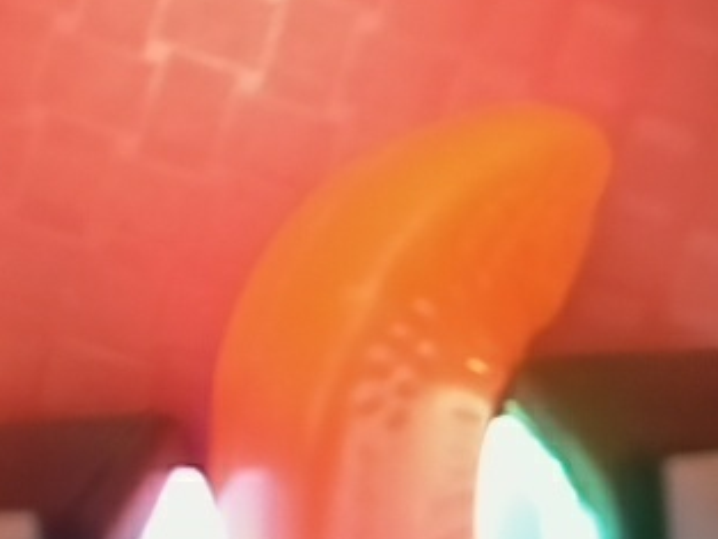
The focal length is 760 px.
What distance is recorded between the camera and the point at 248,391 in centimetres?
6.2

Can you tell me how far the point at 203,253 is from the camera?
0.212ft

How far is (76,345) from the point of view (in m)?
0.064

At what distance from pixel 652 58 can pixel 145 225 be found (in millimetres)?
47

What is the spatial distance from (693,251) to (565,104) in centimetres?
1.8

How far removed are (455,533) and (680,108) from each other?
42mm

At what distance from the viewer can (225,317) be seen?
6.5 cm

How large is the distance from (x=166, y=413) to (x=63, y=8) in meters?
0.036

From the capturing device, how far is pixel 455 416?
62mm

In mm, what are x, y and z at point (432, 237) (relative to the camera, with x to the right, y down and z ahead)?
(6, -2, 59)

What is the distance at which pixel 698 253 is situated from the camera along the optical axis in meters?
0.068

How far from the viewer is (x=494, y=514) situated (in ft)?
0.208

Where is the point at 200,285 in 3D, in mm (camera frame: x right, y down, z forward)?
(-14, 1, 65)

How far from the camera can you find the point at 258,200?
65 millimetres

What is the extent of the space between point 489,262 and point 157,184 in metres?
0.029

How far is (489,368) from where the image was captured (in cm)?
6.2

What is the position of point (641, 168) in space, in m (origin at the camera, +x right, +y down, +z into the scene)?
(0.025, -0.009, 0.067)

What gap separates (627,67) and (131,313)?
0.160 ft
